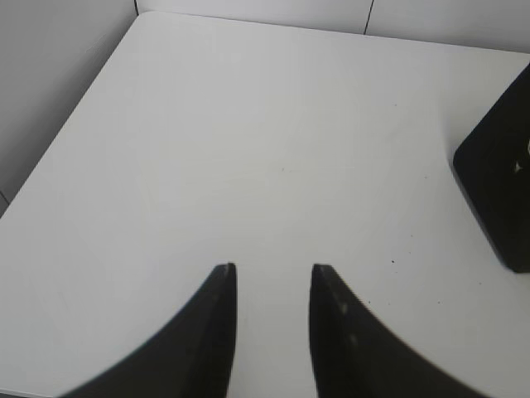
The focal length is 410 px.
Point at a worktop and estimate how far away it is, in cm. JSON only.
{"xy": [249, 150], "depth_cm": 47.6}
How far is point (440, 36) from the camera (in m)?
0.64
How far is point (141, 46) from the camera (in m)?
0.61
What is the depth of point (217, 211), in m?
0.41
